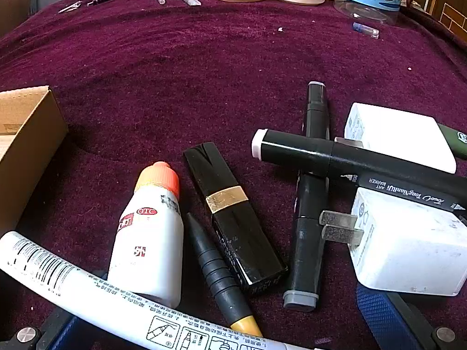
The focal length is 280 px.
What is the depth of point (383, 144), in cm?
12.3
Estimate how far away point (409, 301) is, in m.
0.103
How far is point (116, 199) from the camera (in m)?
0.137
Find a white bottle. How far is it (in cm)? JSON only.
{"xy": [149, 238], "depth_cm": 9.5}
